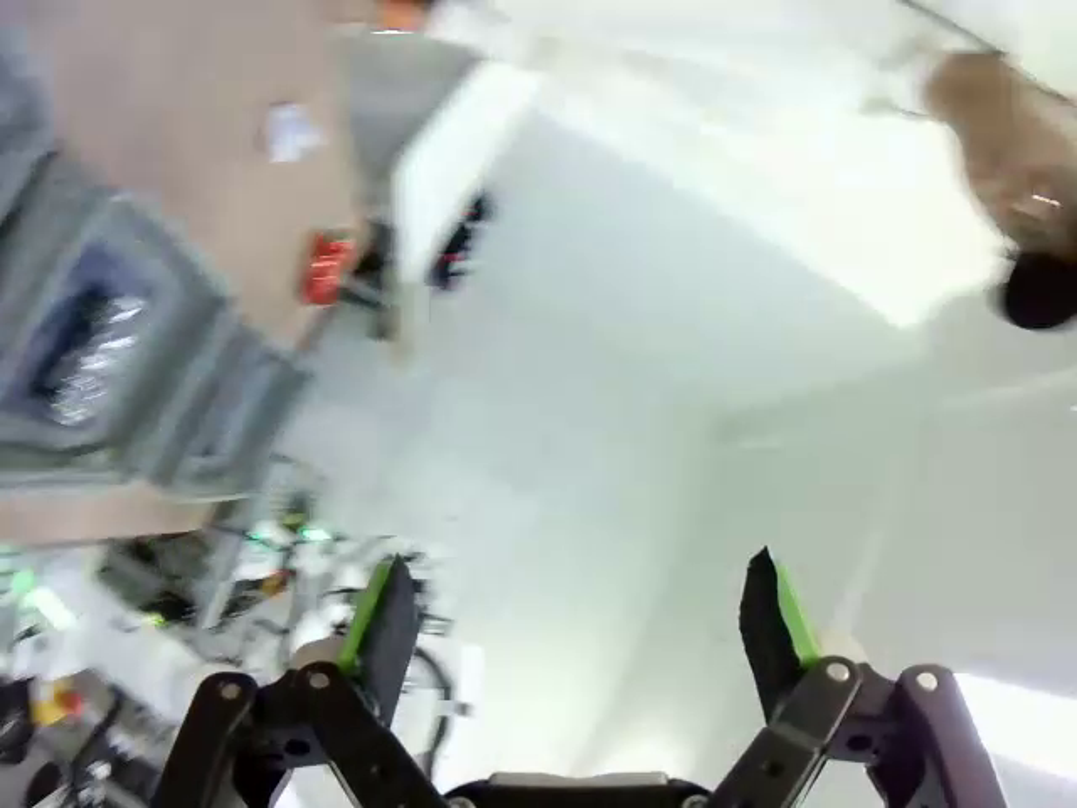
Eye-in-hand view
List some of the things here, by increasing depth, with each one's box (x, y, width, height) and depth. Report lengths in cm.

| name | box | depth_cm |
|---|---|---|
| gray plastic bin | [0, 157, 232, 329] | 27.2 |
| clear plastic bag | [50, 296, 96, 130] | 39.8 |
| orange object | [56, 690, 26, 25] | 69.0 |
| gray plastic bin | [153, 327, 157, 173] | 85.2 |
| orange object | [303, 232, 50, 74] | 85.4 |
| orange object | [261, 571, 28, 27] | 204.5 |

